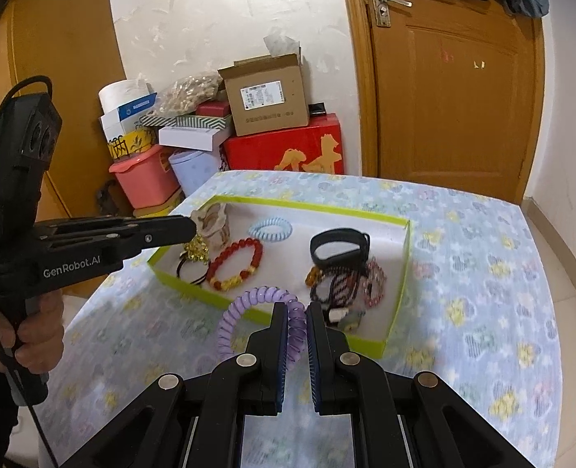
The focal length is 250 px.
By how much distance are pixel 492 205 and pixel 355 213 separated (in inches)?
9.35

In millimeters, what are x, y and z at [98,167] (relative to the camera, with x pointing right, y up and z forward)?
(-703, 254, 719)

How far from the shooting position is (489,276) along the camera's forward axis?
0.684 feet

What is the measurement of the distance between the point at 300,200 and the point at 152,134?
72.9 cm

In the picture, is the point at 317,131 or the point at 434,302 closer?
the point at 434,302

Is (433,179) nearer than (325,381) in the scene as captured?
No

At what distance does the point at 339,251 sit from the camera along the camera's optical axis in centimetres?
28.0

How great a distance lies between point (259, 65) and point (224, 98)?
0.172 metres

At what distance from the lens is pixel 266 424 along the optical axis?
0.151m

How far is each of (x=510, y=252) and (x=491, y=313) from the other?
0.350 feet

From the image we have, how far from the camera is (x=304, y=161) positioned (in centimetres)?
84.0

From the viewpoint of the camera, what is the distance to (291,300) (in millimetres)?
131

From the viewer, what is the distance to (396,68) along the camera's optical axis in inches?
26.91

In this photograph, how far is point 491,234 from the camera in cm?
25.2

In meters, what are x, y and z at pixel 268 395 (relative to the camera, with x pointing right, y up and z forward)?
(-0.006, -0.045, 0.059)

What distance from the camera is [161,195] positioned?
84.9 cm

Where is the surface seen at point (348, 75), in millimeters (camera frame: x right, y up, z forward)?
(214, 578, 766)

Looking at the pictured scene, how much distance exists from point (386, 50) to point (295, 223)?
76.7 centimetres

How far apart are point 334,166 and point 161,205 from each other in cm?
64.7

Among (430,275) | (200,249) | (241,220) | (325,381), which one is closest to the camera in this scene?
(325,381)

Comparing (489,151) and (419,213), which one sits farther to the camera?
(489,151)

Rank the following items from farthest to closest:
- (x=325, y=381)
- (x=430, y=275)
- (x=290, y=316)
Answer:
(x=430, y=275), (x=290, y=316), (x=325, y=381)

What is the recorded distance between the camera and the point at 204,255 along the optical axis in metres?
0.303
